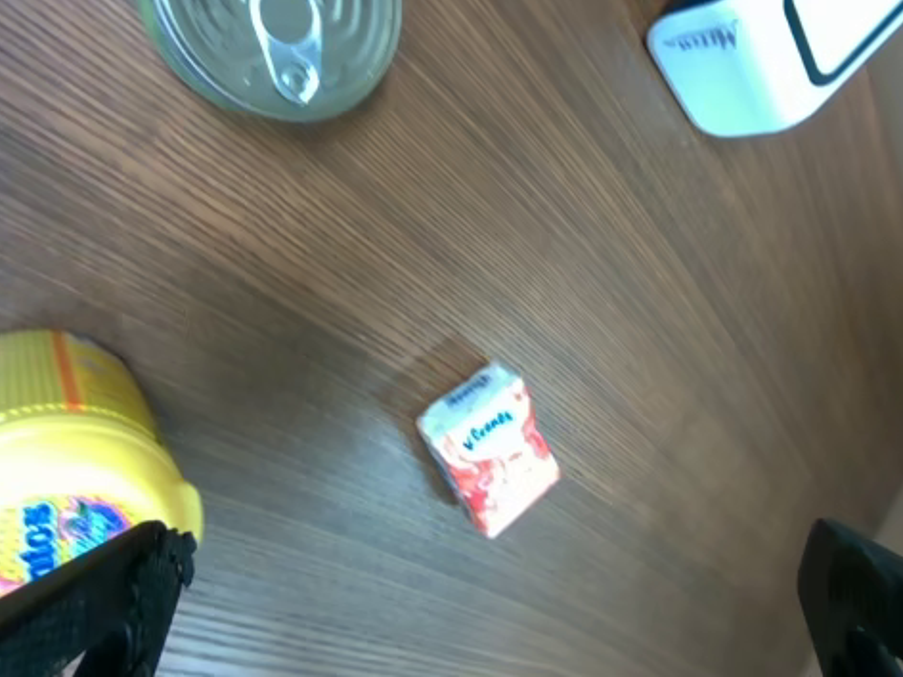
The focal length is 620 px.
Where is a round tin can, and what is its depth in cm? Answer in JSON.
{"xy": [284, 52], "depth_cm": 18.8}
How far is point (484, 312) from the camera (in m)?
0.31
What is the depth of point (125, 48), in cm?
19.0
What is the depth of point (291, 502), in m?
0.27
